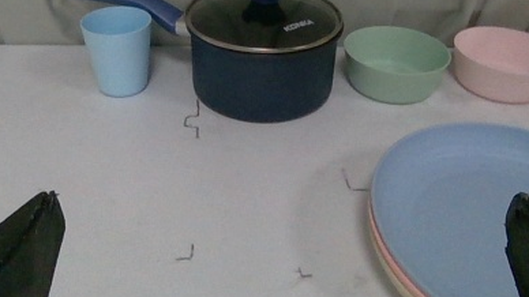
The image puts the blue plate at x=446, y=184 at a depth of 0.473 m.
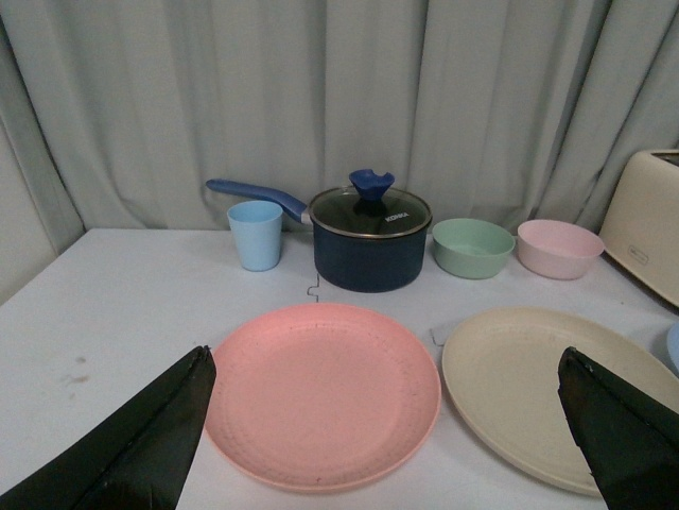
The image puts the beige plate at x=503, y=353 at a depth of 0.465 m.
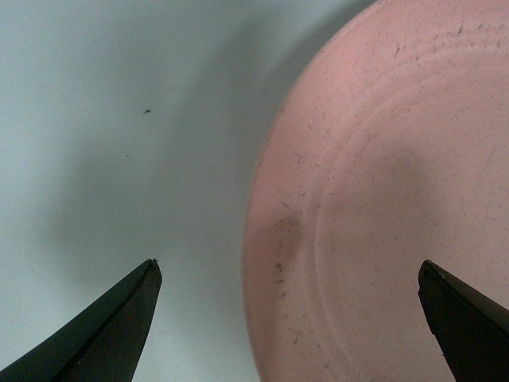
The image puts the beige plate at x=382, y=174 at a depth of 0.135 m.
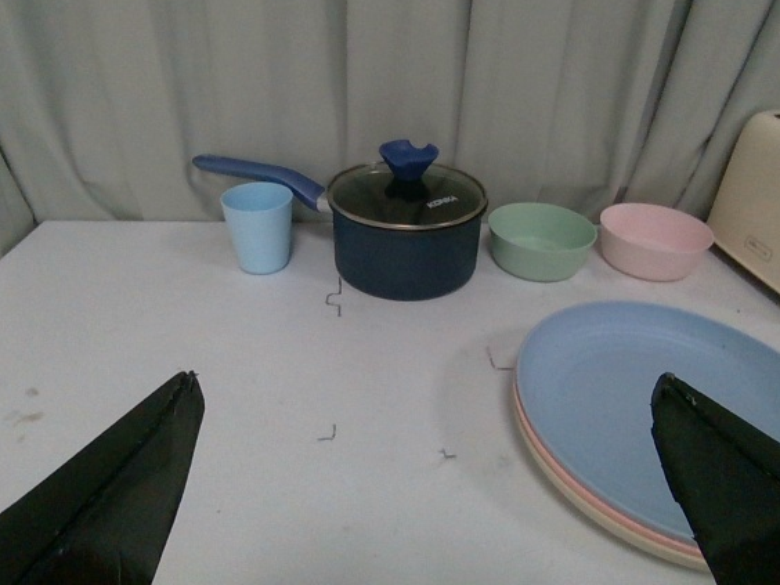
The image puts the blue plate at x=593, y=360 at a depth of 0.474 m.
